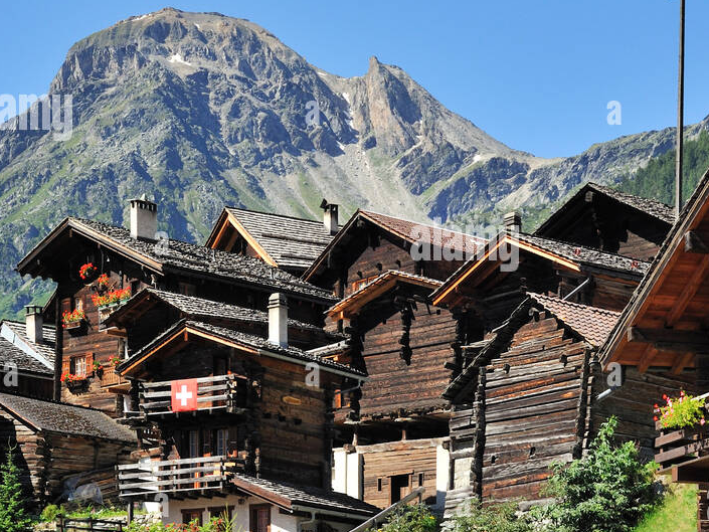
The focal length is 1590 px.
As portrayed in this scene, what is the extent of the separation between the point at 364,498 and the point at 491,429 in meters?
13.0

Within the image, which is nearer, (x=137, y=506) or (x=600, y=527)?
(x=600, y=527)

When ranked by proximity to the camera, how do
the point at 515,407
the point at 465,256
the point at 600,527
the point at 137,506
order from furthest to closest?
the point at 465,256 > the point at 137,506 > the point at 515,407 > the point at 600,527

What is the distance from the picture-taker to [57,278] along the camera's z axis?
238 feet

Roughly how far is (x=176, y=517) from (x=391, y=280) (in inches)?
492

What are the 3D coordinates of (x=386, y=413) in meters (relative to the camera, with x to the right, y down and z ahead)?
(1.22, 5.60, 60.29)

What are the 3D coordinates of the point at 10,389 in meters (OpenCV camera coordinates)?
(-15.20, 5.49, 71.71)

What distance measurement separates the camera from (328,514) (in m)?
51.2

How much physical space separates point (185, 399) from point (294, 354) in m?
4.04

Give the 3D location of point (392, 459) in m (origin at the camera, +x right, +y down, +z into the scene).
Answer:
(1.42, 7.16, 59.03)

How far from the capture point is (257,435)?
5402 centimetres

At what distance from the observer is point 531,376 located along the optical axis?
46.4 metres

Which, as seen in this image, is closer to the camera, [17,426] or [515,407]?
[515,407]

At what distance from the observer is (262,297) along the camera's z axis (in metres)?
70.3

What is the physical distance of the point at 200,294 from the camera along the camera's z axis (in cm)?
6867

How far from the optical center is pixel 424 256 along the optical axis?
6666 centimetres

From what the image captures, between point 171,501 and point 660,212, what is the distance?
22281 mm

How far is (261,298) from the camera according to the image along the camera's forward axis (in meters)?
70.3

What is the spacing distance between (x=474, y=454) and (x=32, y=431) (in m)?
21.3

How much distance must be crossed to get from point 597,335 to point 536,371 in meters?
2.69

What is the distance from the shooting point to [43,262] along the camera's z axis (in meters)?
72.1

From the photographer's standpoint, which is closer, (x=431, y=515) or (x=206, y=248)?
(x=431, y=515)

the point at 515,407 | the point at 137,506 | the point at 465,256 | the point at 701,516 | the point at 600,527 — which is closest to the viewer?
the point at 701,516
